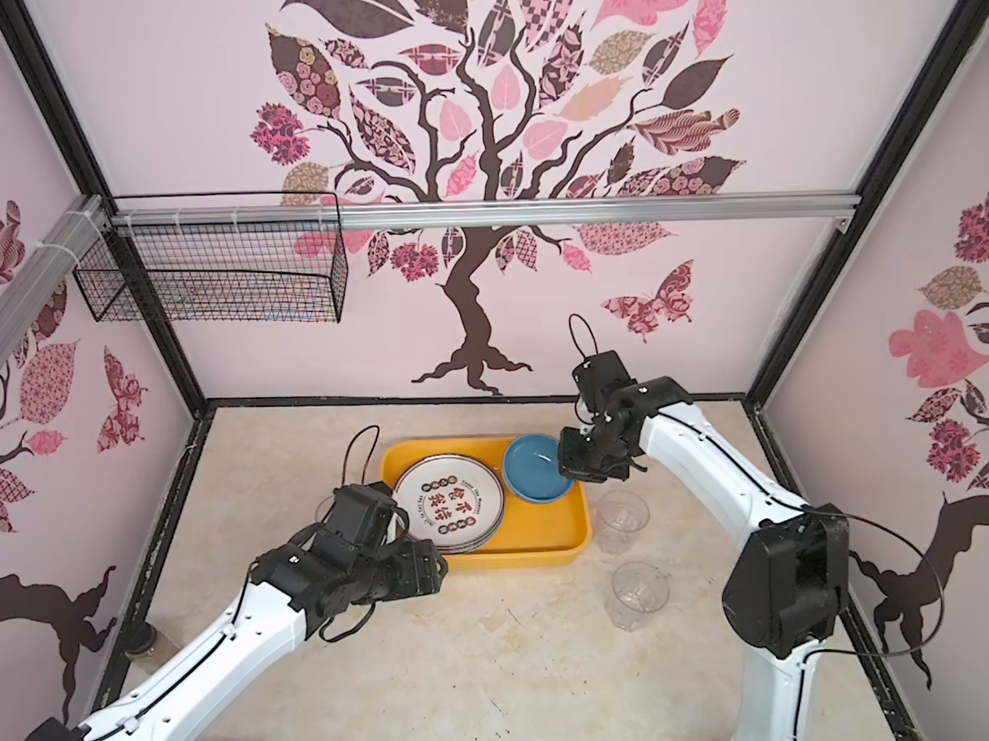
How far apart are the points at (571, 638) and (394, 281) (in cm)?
68.3
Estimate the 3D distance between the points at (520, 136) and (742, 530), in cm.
65.2
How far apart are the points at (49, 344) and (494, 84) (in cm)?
72.1
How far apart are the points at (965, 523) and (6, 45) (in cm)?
137.5
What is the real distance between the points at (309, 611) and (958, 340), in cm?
88.9
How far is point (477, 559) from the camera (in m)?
0.978
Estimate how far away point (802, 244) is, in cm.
104.1
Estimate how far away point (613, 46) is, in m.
0.785
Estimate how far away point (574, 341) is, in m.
0.769
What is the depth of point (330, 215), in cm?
91.3
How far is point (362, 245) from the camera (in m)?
1.019
